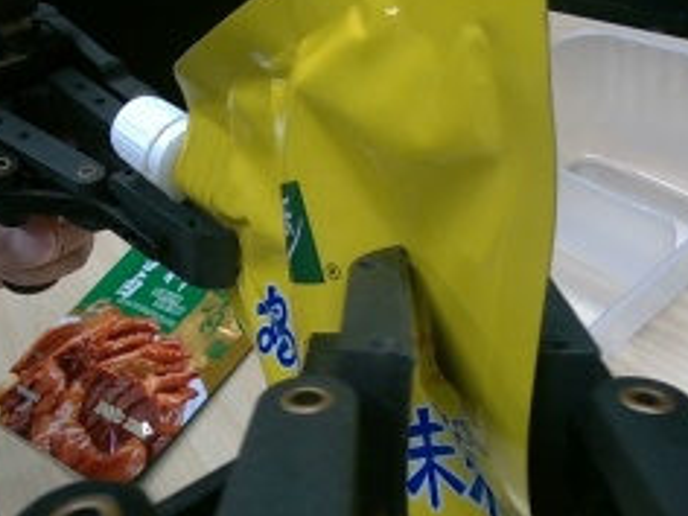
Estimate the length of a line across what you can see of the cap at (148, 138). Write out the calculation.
Physical size ≈ 2.5 cm
Endpoints: (145, 179), (152, 98)
Apparent size = √((152 − 145)² + (179 − 98)²) = 81 px
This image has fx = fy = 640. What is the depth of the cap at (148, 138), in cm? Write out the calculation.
Distance = focal length × physical size ÷ apparent size = 640 × 2.5 ÷ 81 = 19.8 cm
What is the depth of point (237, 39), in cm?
14.6
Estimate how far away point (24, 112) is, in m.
0.203
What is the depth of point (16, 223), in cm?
19.0
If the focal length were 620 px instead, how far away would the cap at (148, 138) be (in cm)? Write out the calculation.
Distance = focal length × physical size ÷ apparent size = 620 × 2.5 ÷ 81 = 19.1 cm
